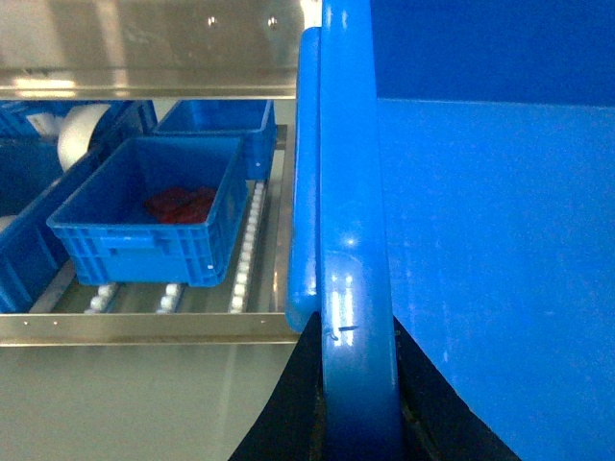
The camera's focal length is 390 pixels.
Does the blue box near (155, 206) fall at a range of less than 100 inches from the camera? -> yep
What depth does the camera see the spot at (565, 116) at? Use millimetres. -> 305 millimetres
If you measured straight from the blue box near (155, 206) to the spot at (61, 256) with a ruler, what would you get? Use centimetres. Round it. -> 25 centimetres
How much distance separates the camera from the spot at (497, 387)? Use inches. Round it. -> 9 inches
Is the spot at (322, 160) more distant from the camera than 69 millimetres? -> yep
